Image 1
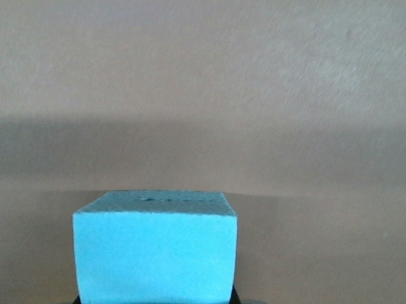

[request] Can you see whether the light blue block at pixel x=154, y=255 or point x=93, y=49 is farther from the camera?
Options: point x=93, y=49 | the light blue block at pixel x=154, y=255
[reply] point x=93, y=49
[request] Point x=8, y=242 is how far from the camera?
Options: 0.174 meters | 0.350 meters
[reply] 0.174 meters
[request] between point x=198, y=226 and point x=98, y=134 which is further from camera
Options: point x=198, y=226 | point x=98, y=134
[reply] point x=98, y=134
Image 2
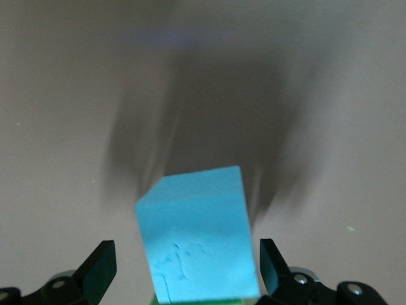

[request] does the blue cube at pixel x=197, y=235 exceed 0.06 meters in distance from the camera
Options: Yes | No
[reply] Yes
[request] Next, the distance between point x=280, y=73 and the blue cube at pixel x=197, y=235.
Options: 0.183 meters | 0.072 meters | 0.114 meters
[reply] 0.114 meters
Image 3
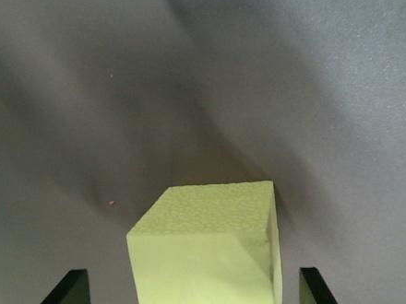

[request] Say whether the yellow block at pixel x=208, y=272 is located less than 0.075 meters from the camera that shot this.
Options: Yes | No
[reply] No
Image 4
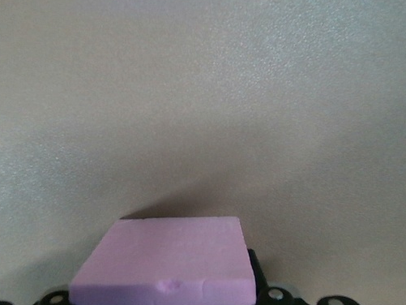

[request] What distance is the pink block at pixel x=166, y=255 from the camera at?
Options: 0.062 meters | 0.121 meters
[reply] 0.121 meters
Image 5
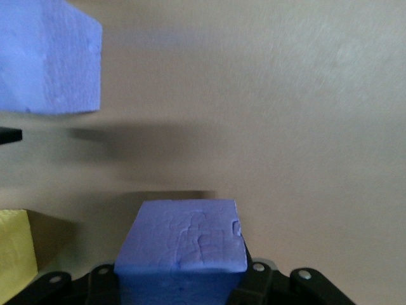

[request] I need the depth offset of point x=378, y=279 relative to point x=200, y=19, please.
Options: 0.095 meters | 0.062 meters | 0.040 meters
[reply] 0.040 meters
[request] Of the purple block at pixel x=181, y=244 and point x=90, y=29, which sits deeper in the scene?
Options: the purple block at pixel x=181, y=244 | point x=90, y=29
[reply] point x=90, y=29
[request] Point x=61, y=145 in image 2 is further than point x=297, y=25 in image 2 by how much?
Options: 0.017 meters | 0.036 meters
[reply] 0.036 meters
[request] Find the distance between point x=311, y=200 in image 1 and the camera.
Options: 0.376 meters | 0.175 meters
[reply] 0.175 meters
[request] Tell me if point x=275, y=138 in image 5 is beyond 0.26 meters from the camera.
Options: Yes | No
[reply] No
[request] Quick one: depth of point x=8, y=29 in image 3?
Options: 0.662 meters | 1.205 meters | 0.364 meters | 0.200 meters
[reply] 0.200 meters
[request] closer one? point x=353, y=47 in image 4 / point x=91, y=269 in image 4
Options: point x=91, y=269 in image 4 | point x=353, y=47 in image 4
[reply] point x=91, y=269 in image 4
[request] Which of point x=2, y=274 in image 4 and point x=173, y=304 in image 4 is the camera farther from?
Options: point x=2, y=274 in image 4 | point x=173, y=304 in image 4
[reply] point x=2, y=274 in image 4
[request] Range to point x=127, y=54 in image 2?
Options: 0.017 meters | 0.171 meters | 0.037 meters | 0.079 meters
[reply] 0.171 meters
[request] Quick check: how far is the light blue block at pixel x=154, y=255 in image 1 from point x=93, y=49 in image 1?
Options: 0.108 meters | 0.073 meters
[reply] 0.108 meters
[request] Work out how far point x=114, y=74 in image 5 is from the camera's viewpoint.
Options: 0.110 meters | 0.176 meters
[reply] 0.176 meters
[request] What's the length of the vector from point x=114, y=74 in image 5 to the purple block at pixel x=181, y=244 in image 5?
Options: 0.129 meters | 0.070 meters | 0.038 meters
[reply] 0.129 meters
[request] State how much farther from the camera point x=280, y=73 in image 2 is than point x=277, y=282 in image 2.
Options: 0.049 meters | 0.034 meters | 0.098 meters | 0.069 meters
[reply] 0.049 meters
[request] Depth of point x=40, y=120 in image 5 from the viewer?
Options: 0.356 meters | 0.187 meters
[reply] 0.187 meters
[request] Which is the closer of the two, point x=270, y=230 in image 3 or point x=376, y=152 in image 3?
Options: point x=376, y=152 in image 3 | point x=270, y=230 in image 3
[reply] point x=270, y=230 in image 3
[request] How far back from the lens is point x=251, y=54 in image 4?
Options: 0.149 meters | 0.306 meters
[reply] 0.149 meters
